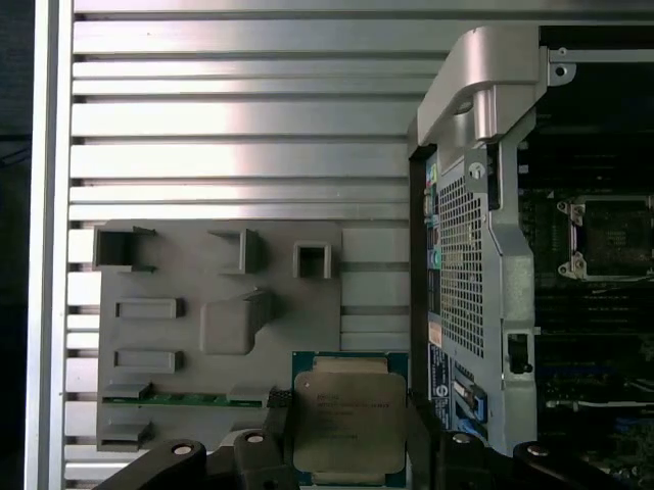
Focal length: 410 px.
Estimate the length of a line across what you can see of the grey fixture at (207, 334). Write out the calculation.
True span: about 21.7 cm
Opposite edges: (100, 334), (339, 334)
Span in pixels = 339 - 100 = 239 px
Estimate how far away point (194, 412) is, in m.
0.363
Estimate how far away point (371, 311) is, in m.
0.373
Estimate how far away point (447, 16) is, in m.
0.381
